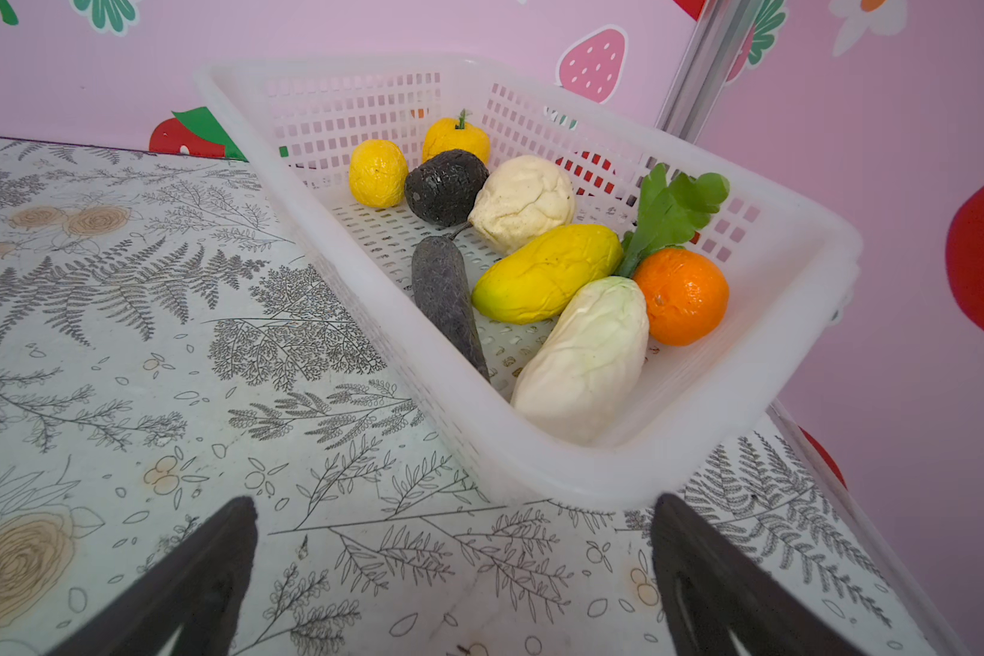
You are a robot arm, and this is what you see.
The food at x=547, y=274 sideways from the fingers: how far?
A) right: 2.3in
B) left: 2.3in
A) right: 2.3in
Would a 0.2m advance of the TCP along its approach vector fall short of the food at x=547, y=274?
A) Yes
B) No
B) No
